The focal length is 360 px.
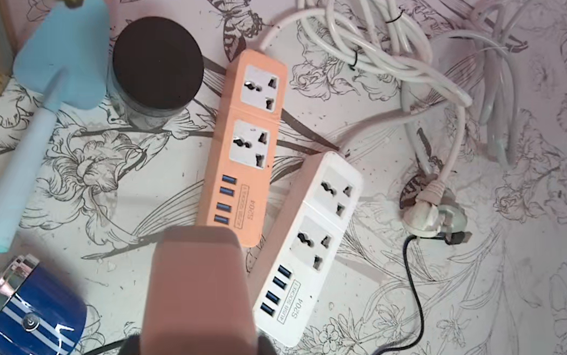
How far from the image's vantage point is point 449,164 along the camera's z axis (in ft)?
1.420

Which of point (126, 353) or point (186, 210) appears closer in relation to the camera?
point (126, 353)

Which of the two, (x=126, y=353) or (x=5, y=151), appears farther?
(x=5, y=151)

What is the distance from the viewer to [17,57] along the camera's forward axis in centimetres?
24.1

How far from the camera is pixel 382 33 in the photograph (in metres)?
0.444

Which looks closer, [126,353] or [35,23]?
[126,353]

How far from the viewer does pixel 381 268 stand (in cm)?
40.4

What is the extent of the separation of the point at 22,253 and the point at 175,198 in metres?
0.124

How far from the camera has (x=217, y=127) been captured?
315 millimetres

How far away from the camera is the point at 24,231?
24.2cm

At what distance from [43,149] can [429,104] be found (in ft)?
1.357

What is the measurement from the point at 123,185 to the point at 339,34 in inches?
10.29

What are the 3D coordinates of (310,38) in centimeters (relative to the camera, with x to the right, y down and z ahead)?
(2.4, -13.7, 38.8)

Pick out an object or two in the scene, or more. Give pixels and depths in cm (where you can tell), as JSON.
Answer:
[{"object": "pink adapter", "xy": [193, 282], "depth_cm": 9.1}, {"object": "orange power strip", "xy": [250, 136], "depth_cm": 31.2}, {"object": "black cable", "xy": [417, 299]}]

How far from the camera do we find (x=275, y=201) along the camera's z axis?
0.351m

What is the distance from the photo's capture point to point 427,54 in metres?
0.434

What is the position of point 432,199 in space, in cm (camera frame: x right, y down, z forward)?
(13.8, 1.9, 40.2)

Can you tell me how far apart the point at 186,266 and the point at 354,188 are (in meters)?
0.278
